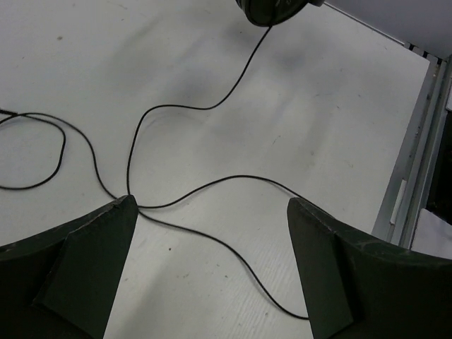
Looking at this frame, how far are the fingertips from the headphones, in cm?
18.2 centimeters.
